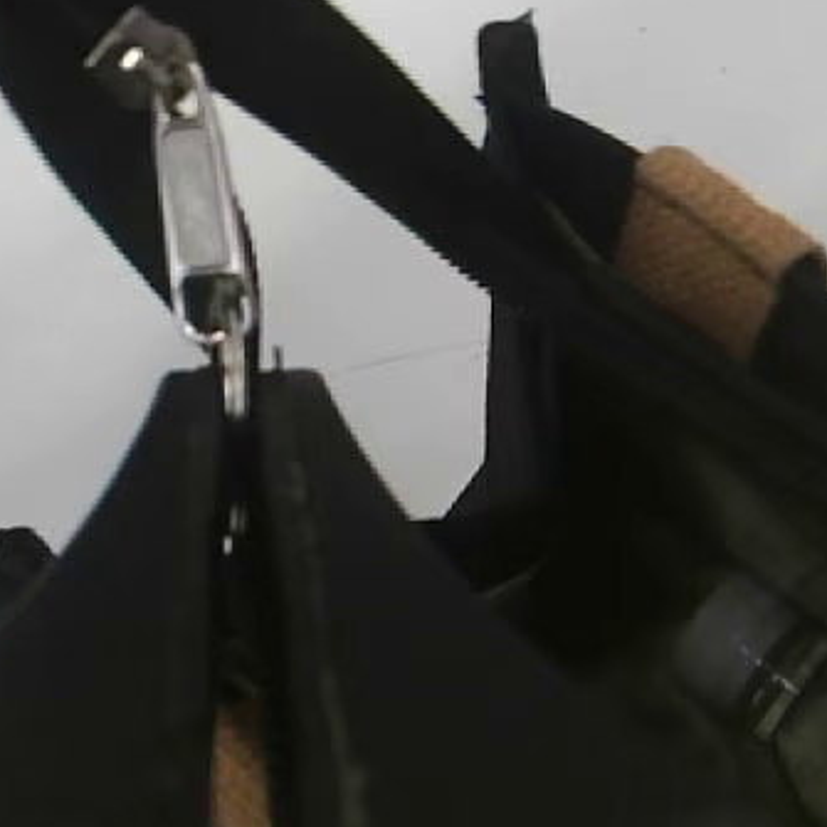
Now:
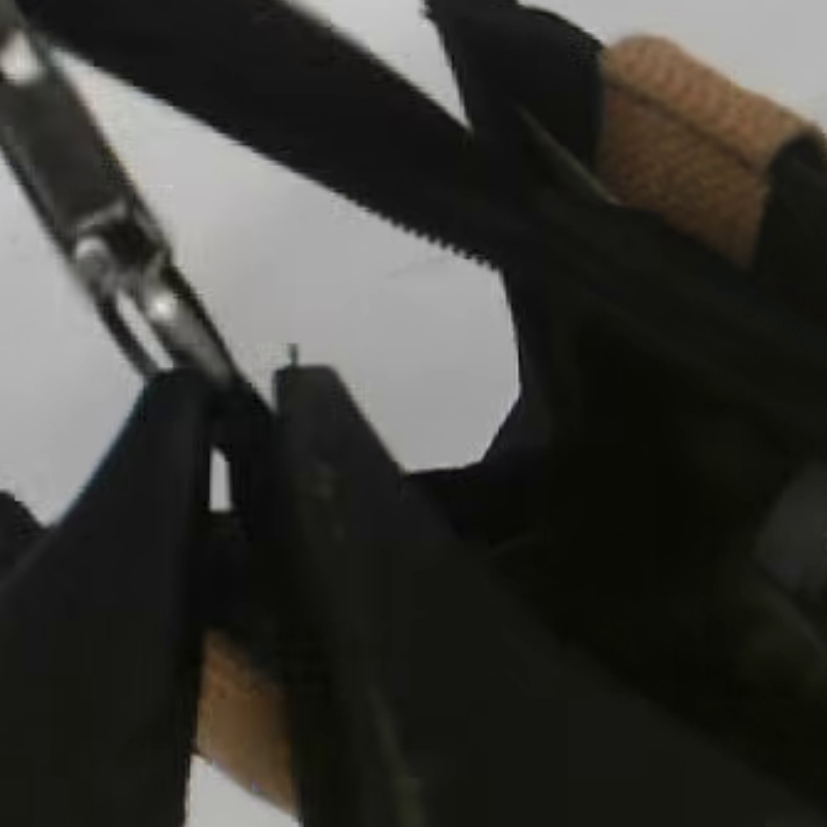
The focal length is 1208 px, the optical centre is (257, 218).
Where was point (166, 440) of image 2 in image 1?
on the gripper
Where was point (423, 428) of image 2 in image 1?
hidden
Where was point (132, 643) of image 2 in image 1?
on the gripper
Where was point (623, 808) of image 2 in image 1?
on the gripper
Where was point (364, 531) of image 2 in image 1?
on the gripper
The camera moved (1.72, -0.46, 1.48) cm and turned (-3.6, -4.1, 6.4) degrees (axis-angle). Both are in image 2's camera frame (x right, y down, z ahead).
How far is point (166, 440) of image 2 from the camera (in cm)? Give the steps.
In image 1: it moves with the camera, so can't triangulate
Depth ≈ 10.1 cm
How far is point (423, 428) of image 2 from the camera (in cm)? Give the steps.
In image 1: hidden, so can't triangulate
Depth ≈ 33.3 cm
